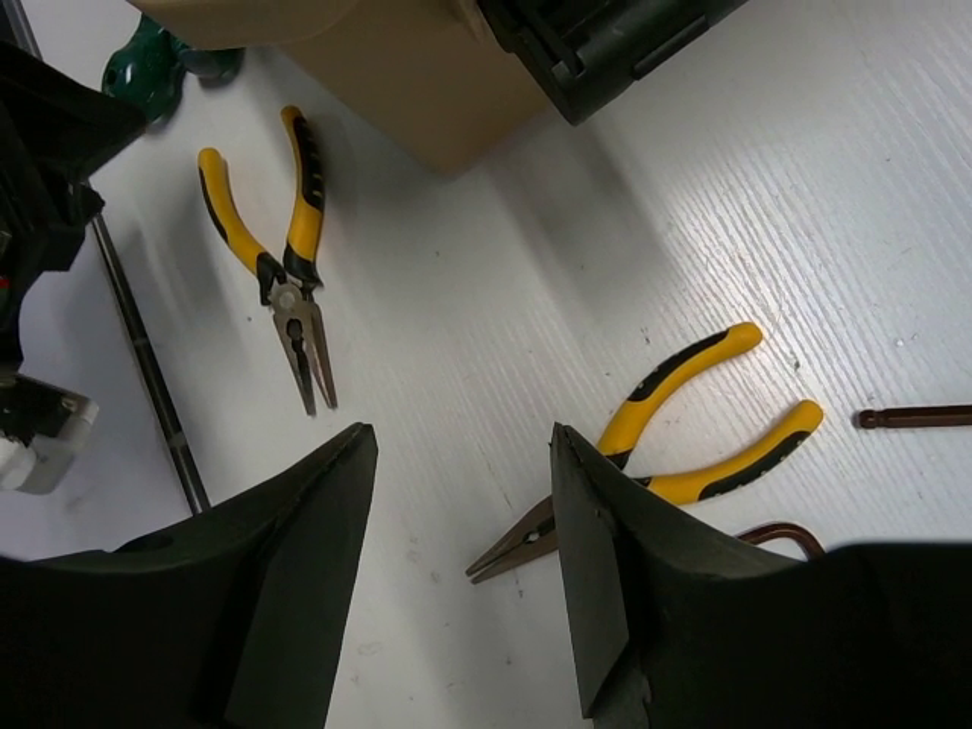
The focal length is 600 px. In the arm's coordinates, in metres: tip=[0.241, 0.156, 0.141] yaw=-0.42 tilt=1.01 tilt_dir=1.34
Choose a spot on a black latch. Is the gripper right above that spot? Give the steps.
Black latch: pixel (585, 49)
Going straight down, the gripper lands at: (552, 434)
Error right in the image ≈ 0.034 m
Error up in the image ≈ 0.083 m
Image right, in the arm's axes = (cos(yaw), sin(yaw)) = (cos(-0.42), sin(-0.42)) = (0.913, -0.408)
Image up, in the arm's axes = (-sin(yaw), cos(yaw)) = (0.408, 0.913)
Move = error right × image right + error up × image up = 0.034 × (0.913, -0.408) + 0.083 × (0.408, 0.913) = (0.065, 0.062) m
Target = tip + move = (0.241, 0.156) + (0.065, 0.062) = (0.306, 0.218) m
Distance to move = √(0.065² + 0.062²) = 0.090 m
Lined up (within 0.02 m)? 0.090 ≥ 0.02, so no
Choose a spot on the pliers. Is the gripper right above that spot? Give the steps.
Pliers: pixel (289, 284)
Going straight down, the gripper lands at: (552, 434)
Error right in the image ≈ -0.134 m
Error up in the image ≈ 0.075 m
Image right, in the arm's axes = (cos(yaw), sin(yaw)) = (cos(-0.42), sin(-0.42)) = (0.913, -0.408)
Image up, in the arm's axes = (-sin(yaw), cos(yaw)) = (0.408, 0.913)
Move = error right × image right + error up × image up = -0.134 × (0.913, -0.408) + 0.075 × (0.408, 0.913) = (-0.092, 0.123) m
Target = tip + move = (0.241, 0.156) + (-0.092, 0.123) = (0.149, 0.279) m
Distance to move = √((-0.092)² + 0.123²) = 0.154 m
Lined up (within 0.02 m)? 0.154 ≥ 0.02, so no
